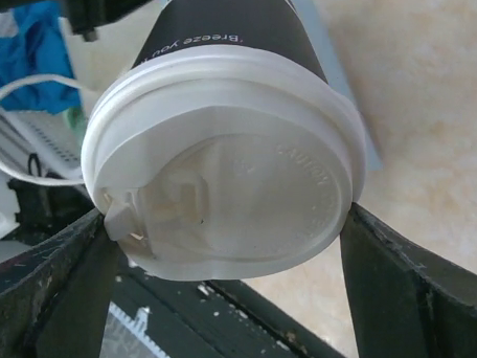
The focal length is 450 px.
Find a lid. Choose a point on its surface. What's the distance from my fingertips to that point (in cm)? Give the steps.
Where the fingertips would meet: pixel (233, 211), depth ~ 14.9 cm
Lid: pixel (224, 146), depth ~ 11.7 cm
Forward = object depth - fingertip depth = 11.7 - 14.9 = -3.2 cm
Right of the fingertips ~ -0.1 cm
Down from the fingertips ~ -2.1 cm
Distance = sqrt(forward**2 + right**2 + down**2) = sqrt((-3.2)**2 + (-0.1)**2 + (-2.1)**2) = 3.8 cm
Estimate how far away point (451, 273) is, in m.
0.090
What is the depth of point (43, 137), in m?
0.668
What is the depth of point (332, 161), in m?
0.120
